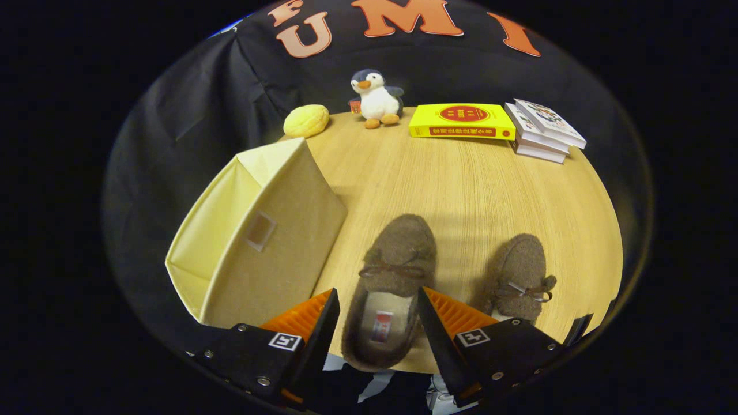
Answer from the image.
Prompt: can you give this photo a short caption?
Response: a gripper reaches over a wooden table holding various household items in front of a black cloth.

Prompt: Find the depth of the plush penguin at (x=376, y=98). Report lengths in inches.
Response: 17.4 in.

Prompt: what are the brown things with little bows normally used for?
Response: they're shoes, so they're worn on the feet.

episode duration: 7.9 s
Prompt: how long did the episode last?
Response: the episode lasted 7.9 seconds.

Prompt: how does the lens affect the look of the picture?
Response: wide fisheye view with dark corners

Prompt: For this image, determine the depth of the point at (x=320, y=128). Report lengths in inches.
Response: 22.0 in.

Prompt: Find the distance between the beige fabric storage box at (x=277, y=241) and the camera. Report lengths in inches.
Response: 7.1 in.

